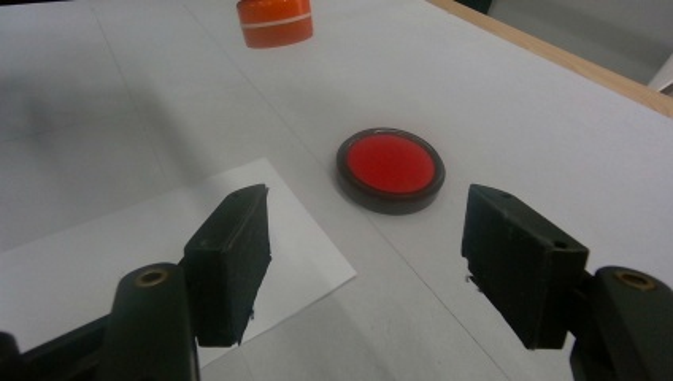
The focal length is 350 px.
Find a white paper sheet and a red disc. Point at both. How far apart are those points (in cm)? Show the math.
White paper sheet: pixel (62, 273), depth ~ 16.6 cm
Red disc: pixel (389, 162), depth ~ 21.9 cm
Gap across the image ~ 17.7 cm
Depth gap = 21.9 - 16.6 = 5.3 cm
Distance = sqrt(gap across the image**2 + depth gap**2) = sqrt(17.7**2 + 5.3**2) = 18.5 cm
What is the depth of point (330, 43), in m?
0.359
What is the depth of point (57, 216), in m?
0.189
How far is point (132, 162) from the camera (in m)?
0.222
